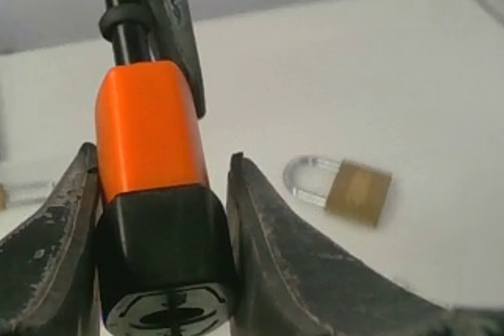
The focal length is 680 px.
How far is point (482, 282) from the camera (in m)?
0.581
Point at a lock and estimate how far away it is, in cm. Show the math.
Pixel: (361, 185)
Endpoints: (284, 169), (385, 201)
Apparent size = √((385 - 284)² + (201 - 169)²) = 106 px
Real size ≈ 10.4 cm
Depth = focal length · real size / apparent size = 680 · 10.4 / 106 = 66.7 cm
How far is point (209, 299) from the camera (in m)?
0.107
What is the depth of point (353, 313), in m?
0.069
